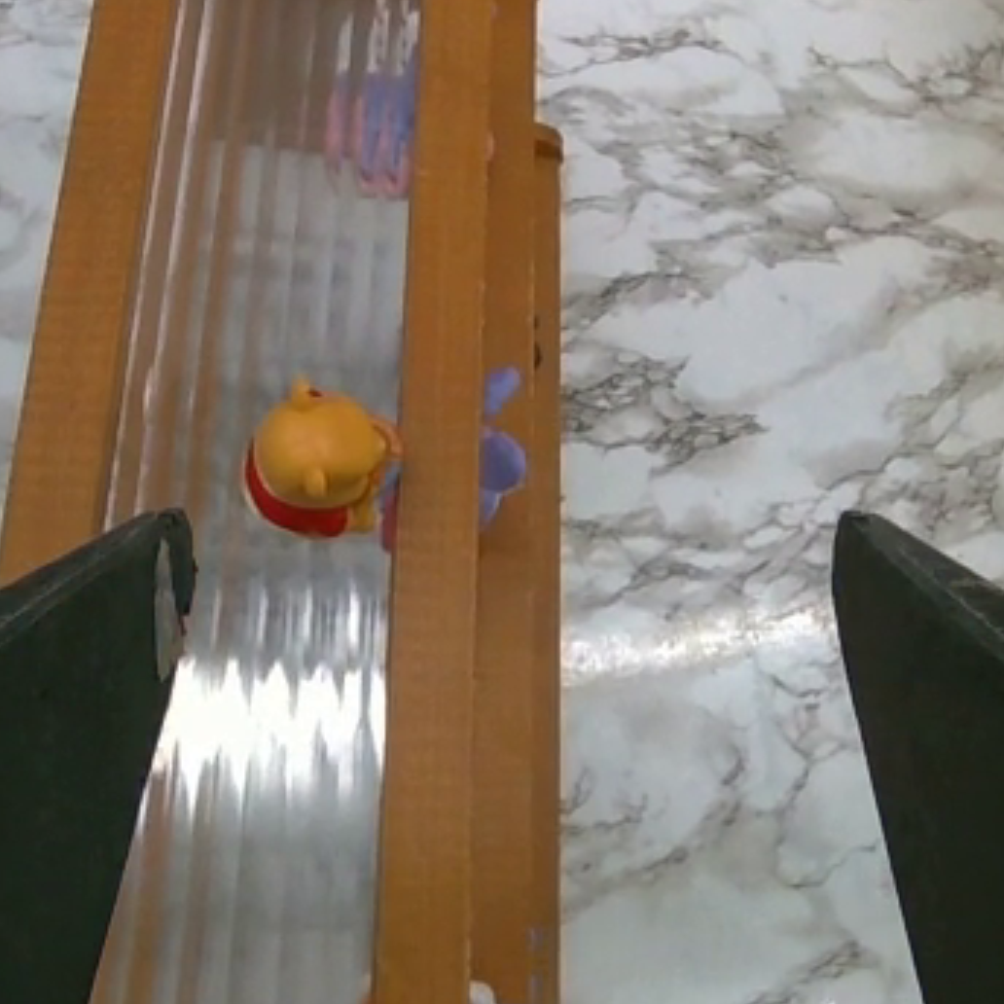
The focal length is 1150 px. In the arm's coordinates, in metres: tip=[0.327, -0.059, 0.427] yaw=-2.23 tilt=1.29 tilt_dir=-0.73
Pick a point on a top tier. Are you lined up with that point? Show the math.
Top tier: at (448, 264)
Spot straight below the gripper: (407, 681)
Gap right in the picture ≈ 0.005 m
Gap up in the picture ≈ 0.104 m
Picture right, in the arm's axes = (cos(yaw), sin(yaw)) = (cos(-2.23), sin(-2.23)) = (-0.612, -0.790)
Picture up, in the arm's axes = (-sin(yaw), cos(yaw)) = (0.790, -0.612)
Move = gap right × picture right + gap up × picture up = 0.005 × (-0.612, -0.790) + 0.104 × (0.790, -0.612) = (0.079, -0.068) m
New position = tip + move = (0.327, -0.059) + (0.079, -0.068) = (0.406, -0.127) m
Distance to move = √(0.079² + (-0.068)²) = 0.104 m
Lined up (within 0.02 m)? 0.104 ≥ 0.02, so no
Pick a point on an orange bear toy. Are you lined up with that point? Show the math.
Orange bear toy: at (319, 468)
Spot straight below the gripper: (407, 681)
Gap right in the picture ≈ -0.023 m
Gap up in the picture ≈ 0.033 m
Picture right, in the arm's axes = (cos(yaw), sin(yaw)) = (cos(-2.23), sin(-2.23)) = (-0.612, -0.790)
Picture up, in the arm's axes = (-sin(yaw), cos(yaw)) = (0.790, -0.612)
Move = gap right × picture right + gap up × picture up = -0.023 × (-0.612, -0.790) + 0.033 × (0.790, -0.612) = (0.040, -0.002) m
New position = tip + move = (0.327, -0.059) + (0.040, -0.002) = (0.367, -0.061) m
Distance to move = √(0.040² + (-0.002)²) = 0.040 m
Lined up (within 0.02 m)? 0.040 ≥ 0.02, so no
